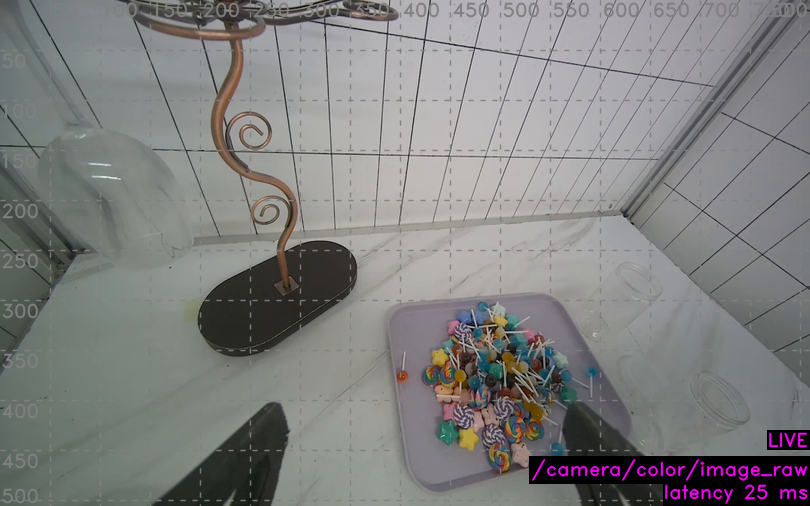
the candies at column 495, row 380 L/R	right
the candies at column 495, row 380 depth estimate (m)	0.351
